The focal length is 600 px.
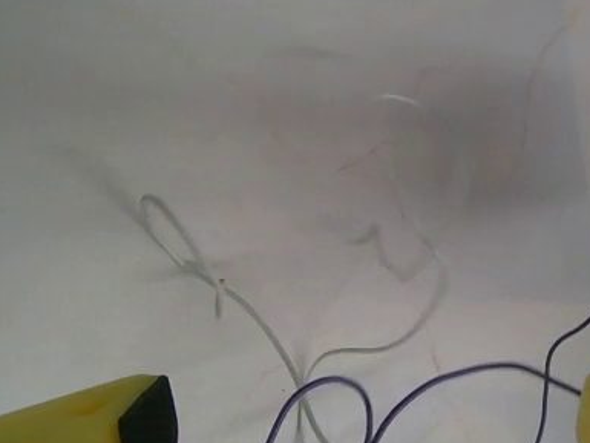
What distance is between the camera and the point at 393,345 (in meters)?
0.269

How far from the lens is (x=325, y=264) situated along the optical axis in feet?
0.807

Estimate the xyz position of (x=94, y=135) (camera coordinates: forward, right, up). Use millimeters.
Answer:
(188, -60, 26)

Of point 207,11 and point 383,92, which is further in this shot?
point 383,92

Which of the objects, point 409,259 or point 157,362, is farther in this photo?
point 409,259

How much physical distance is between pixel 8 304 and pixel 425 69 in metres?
0.216

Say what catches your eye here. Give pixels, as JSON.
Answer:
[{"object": "whitish strand", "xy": [259, 325]}]

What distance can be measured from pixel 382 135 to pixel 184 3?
4.24 inches

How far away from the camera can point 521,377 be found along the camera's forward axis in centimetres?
34.0

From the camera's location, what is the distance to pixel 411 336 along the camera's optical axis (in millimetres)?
278

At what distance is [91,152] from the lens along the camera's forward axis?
187mm

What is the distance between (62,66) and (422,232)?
0.175 metres

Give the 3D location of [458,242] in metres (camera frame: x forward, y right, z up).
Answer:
(0.308, 0.086, -0.011)

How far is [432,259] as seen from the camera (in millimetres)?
293

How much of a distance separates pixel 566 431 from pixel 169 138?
1.032ft

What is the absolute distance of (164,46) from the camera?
205 millimetres

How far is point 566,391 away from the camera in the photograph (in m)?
0.374
